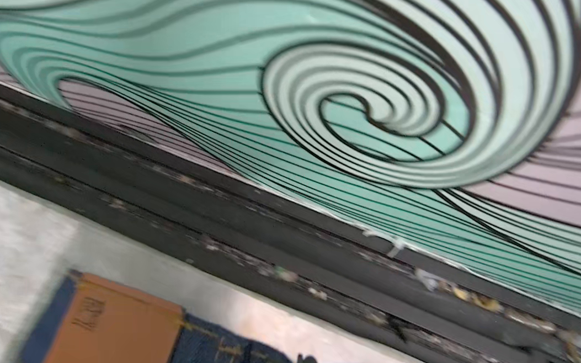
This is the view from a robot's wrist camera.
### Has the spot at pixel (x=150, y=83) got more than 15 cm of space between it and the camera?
yes

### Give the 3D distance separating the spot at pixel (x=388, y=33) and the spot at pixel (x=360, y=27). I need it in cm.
1.0 cm

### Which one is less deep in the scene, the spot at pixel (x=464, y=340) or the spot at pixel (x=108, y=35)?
the spot at pixel (x=108, y=35)

